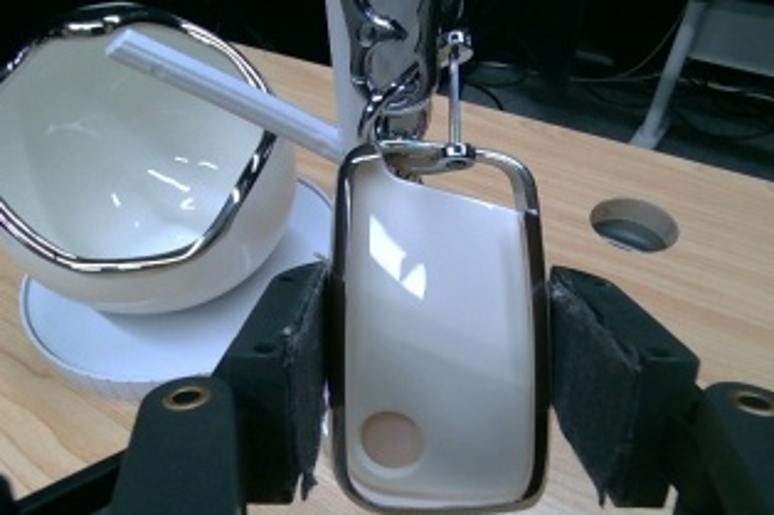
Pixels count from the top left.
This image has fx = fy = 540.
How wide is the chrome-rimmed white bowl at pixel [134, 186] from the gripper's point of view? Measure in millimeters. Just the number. 124
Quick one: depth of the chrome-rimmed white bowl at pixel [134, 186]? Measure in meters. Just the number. 0.276
